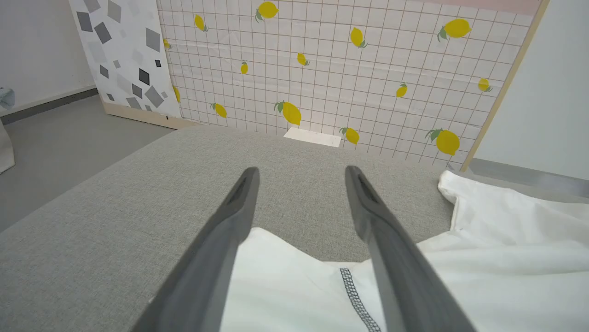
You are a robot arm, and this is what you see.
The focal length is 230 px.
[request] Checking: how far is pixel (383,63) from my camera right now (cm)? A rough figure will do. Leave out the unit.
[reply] 75
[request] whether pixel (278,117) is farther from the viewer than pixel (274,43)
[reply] yes
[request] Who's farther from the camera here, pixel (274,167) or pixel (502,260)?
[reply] pixel (274,167)
